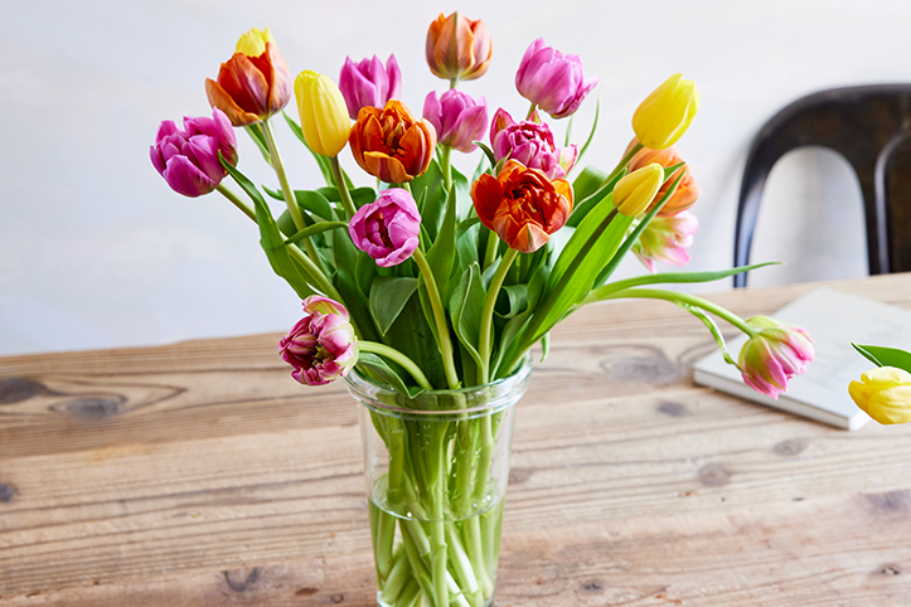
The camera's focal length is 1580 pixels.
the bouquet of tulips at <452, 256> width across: 331 millimetres
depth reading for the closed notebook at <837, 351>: 1352 millimetres
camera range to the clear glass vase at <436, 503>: 945 millimetres
